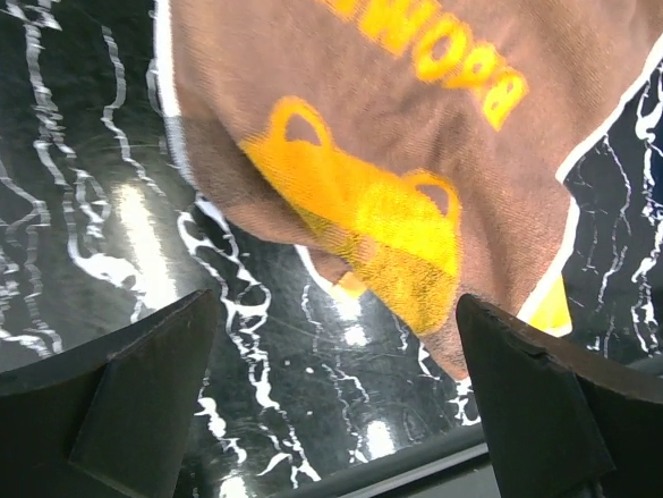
* **the spot at pixel (606, 145) camera range:** 0.284 m
* **the spot at pixel (575, 99) observed depth:** 0.270 m
* **camera depth of the spot at pixel (649, 13):** 0.260 m
* **depth at the spot at pixel (543, 106):** 0.265 m
* **the spot at pixel (170, 474) distance from viewpoint:** 0.113 m
